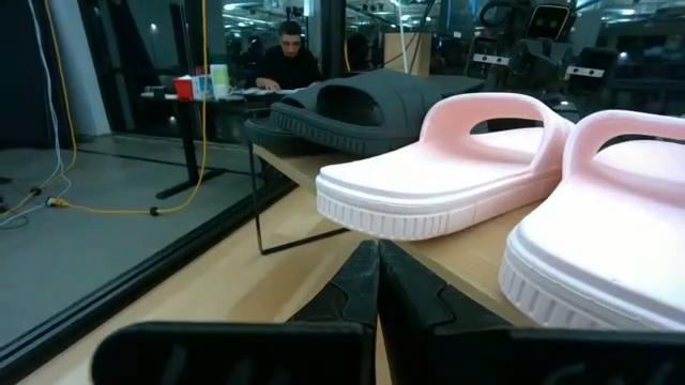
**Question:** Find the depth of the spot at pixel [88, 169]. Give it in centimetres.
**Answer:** About 354.0cm.

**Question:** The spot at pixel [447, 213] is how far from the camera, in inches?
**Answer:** Roughly 6.7in.

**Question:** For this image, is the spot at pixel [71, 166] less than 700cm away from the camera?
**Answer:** Yes

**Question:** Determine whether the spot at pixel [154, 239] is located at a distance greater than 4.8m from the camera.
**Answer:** No

